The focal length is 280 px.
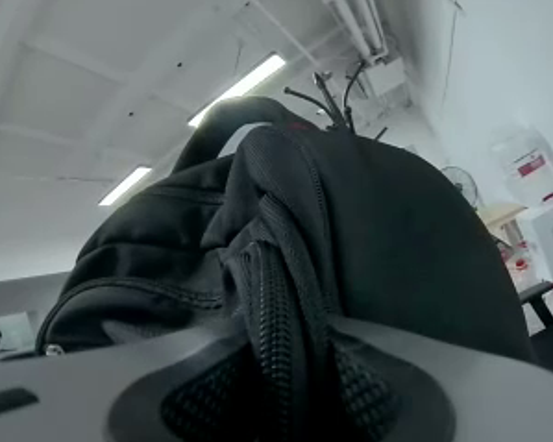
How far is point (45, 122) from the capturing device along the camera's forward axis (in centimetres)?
267.4

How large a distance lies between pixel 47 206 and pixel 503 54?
17.962 feet

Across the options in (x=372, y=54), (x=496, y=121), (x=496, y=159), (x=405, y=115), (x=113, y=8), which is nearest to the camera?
(x=496, y=159)

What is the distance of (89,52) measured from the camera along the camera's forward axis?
2.123 m

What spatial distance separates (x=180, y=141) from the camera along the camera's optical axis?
408.0 cm

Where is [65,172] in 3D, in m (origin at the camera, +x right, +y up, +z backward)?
(-3.169, 0.634, -3.637)

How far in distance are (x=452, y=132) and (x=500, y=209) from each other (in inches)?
54.51

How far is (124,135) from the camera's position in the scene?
11.423 ft

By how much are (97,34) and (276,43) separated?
1.869 m

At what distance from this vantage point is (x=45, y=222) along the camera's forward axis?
3.691 metres

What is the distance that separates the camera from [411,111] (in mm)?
4332

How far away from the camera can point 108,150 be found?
3.603m

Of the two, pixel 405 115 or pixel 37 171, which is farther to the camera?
pixel 405 115

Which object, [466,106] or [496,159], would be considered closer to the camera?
[496,159]

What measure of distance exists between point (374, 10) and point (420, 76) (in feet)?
5.291

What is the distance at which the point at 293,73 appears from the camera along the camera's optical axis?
3218mm

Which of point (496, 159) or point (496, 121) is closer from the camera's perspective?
point (496, 159)

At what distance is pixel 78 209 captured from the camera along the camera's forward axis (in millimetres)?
4146

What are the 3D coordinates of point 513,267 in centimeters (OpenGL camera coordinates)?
(153.8, -35.0, -149.1)

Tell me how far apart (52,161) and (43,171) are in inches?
9.82

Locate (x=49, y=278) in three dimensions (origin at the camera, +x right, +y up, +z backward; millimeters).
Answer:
(-3453, -956, -3667)

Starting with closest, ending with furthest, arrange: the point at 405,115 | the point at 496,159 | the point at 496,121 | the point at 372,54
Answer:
the point at 496,159, the point at 496,121, the point at 372,54, the point at 405,115

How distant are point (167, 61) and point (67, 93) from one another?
116.4 cm
